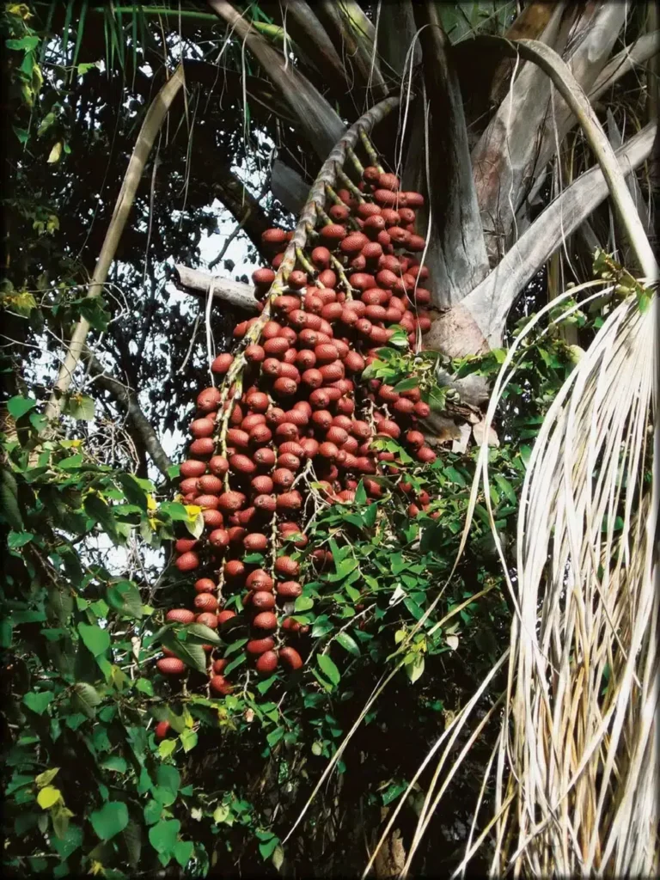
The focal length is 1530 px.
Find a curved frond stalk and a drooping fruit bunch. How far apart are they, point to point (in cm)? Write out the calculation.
Curved frond stalk: at (115, 233), depth ≈ 307.6 cm
Drooping fruit bunch: at (302, 414), depth ≈ 270.9 cm
Offset across the image ≈ 53.5 cm
Depth offset = 307.6 - 270.9 = 36.7 cm
Distance = sqrt(offset across the image^2 + depth offset^2) = sqrt(53.5^2 + 36.7^2) = 64.9 cm
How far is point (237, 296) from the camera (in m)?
3.088
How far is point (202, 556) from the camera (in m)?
2.718
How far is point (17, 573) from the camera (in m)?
2.280
